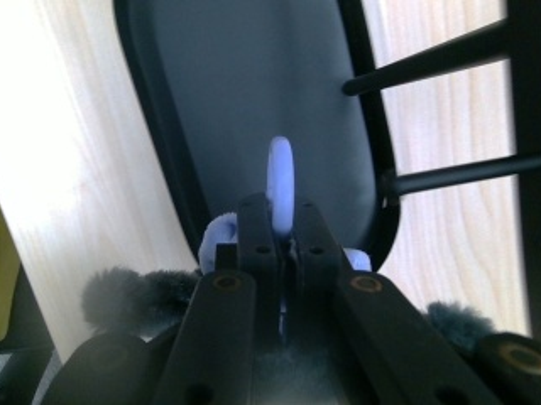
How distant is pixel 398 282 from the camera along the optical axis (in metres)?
0.31

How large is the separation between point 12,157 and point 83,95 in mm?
75

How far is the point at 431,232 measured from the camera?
0.999 ft

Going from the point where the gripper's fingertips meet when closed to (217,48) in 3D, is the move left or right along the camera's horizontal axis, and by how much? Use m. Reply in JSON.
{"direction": "left", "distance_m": 0.038}

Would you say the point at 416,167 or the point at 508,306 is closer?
the point at 416,167

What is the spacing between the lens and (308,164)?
0.28 meters

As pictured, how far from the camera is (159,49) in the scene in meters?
0.25

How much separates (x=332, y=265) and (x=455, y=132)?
252mm

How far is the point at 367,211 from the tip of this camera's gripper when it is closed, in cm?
19.2

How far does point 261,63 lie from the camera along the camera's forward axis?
10.29 inches

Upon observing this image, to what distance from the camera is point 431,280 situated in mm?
315

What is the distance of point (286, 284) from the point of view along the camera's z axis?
0.285 feet

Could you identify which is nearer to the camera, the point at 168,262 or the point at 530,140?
the point at 530,140

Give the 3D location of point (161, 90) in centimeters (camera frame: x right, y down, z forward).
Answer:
(-7.9, -8.1, 26.0)

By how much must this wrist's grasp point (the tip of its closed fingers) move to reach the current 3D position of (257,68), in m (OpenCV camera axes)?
(-0.009, -0.102, 0.149)

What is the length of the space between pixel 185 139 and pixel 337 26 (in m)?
0.13

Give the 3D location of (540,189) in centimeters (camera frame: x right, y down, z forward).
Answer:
(7.0, -0.3, 10.1)

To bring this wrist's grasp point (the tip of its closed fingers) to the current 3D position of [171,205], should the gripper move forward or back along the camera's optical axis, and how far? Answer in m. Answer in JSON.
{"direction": "forward", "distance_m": 0.168}

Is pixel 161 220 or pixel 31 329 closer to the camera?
pixel 161 220

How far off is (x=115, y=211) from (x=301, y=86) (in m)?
0.17

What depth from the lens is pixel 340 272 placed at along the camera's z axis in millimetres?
79

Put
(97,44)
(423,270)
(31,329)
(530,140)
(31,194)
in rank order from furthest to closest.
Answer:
(31,329) → (423,270) → (31,194) → (97,44) → (530,140)

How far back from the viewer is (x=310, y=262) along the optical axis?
0.257 ft

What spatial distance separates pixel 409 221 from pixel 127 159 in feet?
0.74

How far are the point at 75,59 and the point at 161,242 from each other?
0.488 feet

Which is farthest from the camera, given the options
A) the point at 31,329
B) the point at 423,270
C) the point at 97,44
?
the point at 31,329

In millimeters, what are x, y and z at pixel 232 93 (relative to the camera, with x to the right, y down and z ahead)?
(-28, -79, 265)
